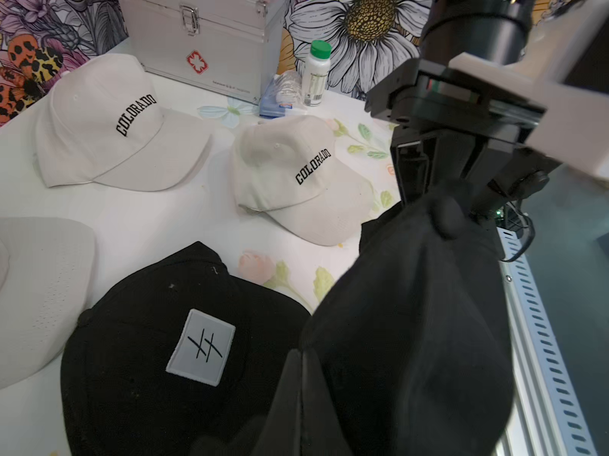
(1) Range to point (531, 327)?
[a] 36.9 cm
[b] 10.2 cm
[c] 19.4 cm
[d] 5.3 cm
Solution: a
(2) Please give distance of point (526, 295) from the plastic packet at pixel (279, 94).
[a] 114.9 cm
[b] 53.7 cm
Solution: b
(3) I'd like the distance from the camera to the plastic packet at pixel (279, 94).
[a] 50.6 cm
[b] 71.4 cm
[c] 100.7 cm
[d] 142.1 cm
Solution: a
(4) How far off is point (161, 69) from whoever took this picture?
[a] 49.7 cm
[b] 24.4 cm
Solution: a
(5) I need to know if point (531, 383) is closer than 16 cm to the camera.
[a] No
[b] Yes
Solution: a
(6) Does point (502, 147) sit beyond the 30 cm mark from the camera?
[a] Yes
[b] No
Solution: b
